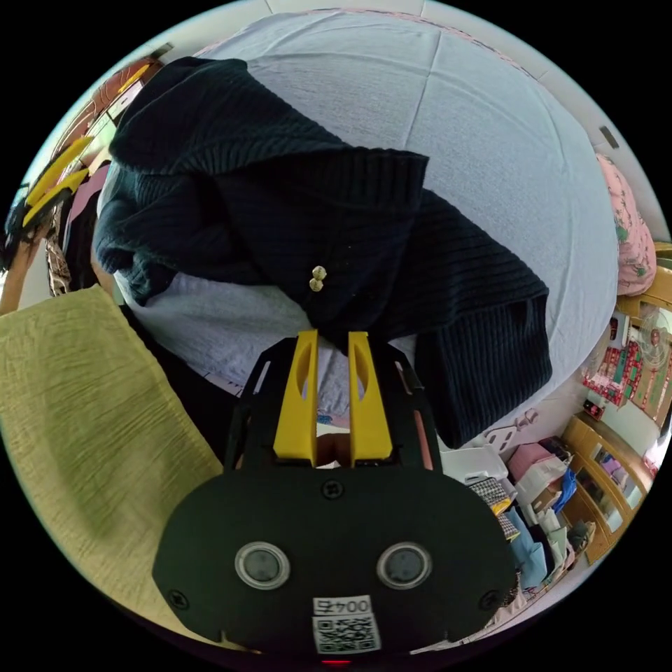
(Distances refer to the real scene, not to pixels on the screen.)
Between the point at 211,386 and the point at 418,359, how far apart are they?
237mm

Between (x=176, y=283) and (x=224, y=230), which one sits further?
(x=176, y=283)

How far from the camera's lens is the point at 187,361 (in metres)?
0.197

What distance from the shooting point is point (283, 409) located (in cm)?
7.3

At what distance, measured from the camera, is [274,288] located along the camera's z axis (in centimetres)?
17.3

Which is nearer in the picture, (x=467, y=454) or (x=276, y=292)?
(x=276, y=292)

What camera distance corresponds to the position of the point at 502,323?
0.156 meters

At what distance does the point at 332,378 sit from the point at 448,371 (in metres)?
0.114

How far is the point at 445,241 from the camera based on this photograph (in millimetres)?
128

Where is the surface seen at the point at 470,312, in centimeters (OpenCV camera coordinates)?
(11.5, -2.5, 14.4)

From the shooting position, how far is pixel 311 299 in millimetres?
149

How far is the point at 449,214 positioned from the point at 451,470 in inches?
48.11

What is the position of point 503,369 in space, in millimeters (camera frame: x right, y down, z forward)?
(182, 31, 165)

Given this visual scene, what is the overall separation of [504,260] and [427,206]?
0.079m

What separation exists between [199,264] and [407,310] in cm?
17.8

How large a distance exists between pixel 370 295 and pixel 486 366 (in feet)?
0.476

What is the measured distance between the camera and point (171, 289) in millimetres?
179

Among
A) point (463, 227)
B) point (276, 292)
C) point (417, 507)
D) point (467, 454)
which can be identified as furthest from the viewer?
point (467, 454)

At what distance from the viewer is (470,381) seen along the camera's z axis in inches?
6.68

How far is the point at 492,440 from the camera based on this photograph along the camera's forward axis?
1.177 m

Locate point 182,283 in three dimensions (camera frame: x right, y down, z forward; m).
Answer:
(-0.180, -0.067, 0.177)

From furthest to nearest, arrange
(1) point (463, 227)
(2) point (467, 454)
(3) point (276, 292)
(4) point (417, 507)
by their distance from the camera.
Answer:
(2) point (467, 454), (3) point (276, 292), (1) point (463, 227), (4) point (417, 507)

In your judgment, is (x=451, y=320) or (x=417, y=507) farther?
(x=451, y=320)
